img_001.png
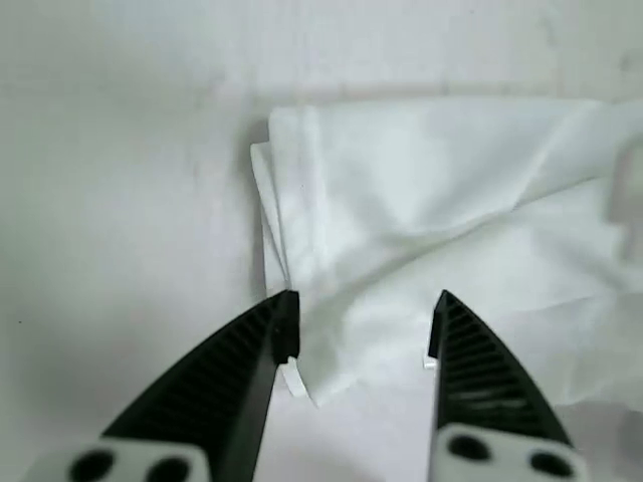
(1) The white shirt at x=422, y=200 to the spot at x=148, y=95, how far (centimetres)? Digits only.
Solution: 12.8
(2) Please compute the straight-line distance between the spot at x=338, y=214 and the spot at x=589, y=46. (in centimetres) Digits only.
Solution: 12.3
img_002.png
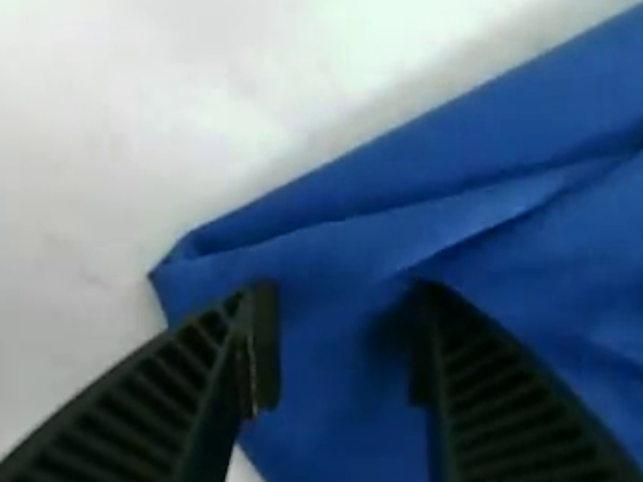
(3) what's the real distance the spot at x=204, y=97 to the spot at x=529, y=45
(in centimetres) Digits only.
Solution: 5.0
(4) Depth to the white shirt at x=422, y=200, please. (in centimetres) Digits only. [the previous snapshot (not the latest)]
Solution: 20.3
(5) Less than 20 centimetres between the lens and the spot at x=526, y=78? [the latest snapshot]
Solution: yes
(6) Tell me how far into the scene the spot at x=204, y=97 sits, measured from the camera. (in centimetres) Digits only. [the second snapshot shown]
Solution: 12.6
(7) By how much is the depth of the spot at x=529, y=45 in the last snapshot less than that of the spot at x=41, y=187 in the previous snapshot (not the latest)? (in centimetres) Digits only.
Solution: 8.6
